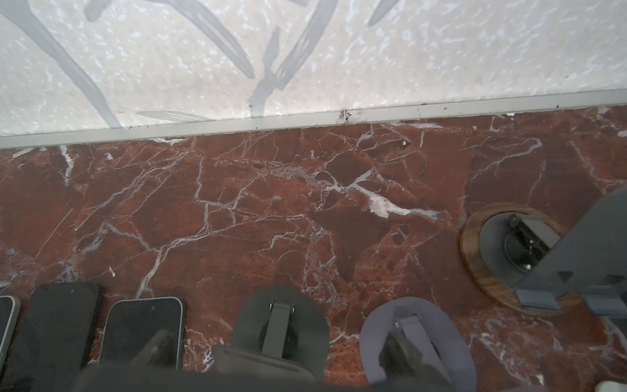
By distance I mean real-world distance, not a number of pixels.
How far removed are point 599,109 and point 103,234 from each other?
557 mm

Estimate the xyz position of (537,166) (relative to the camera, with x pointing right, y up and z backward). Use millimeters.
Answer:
(225, 29, -318)

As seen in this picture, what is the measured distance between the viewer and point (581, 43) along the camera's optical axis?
331 millimetres

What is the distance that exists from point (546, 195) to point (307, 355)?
0.27 m

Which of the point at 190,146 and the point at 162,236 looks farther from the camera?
the point at 190,146

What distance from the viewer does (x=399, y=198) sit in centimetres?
29.9

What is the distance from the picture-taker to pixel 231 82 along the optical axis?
32.1 centimetres

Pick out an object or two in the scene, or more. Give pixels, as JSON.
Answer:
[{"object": "purple stand", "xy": [416, 333]}]

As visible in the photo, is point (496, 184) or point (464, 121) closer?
point (496, 184)

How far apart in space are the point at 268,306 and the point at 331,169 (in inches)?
5.81

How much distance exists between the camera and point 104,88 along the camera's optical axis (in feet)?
1.00

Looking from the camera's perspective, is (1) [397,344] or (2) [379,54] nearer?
(1) [397,344]

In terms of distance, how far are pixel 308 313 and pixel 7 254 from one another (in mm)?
331

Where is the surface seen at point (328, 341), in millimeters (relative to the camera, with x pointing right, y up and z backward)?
(11, -114, -240)

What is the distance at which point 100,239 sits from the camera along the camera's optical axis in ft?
0.89

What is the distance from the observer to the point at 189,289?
0.834 ft

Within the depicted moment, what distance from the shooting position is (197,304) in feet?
0.82

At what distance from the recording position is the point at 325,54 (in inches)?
11.96
